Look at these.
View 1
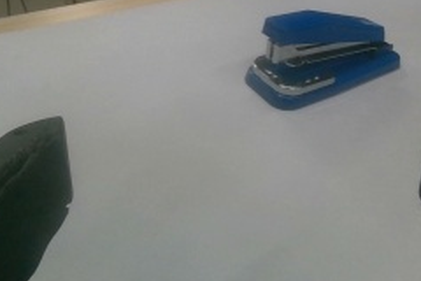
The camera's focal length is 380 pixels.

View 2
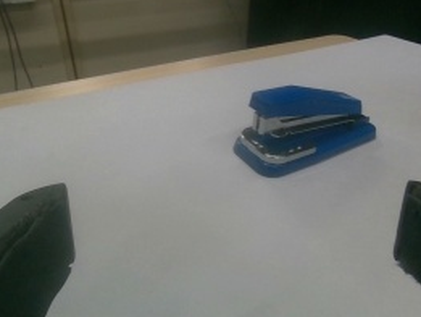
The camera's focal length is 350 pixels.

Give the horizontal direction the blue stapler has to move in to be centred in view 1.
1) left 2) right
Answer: 1
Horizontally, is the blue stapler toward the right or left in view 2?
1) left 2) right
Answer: 2
